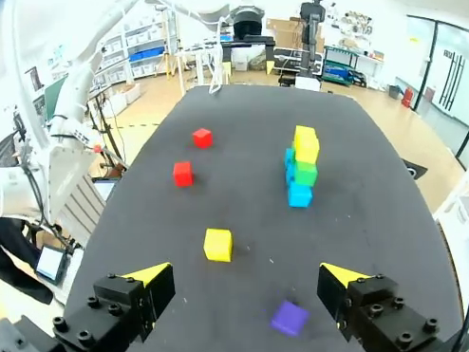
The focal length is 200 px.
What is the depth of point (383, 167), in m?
0.395
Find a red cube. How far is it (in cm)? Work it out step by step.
Position in the image: (182, 170)
Edges: (182, 162), (182, 186)
Apparent span = 186 - 162 = 24 px
True span ≈ 4.2 cm
Distance = focal length · true span / apparent span = 200 · 4.2 / 24 = 35.0 cm
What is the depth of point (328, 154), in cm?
41.4
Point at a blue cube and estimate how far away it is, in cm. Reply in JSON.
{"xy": [300, 194], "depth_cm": 30.0}
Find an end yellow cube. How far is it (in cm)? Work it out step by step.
Position in the image: (218, 240)
Edges: (204, 245), (232, 245)
Apparent span = 232 - 204 = 28 px
True span ≈ 3.4 cm
Distance = focal length · true span / apparent span = 200 · 3.4 / 28 = 24.3 cm
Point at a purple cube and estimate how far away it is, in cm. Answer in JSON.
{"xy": [290, 319], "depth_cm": 17.9}
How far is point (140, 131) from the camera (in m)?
1.842
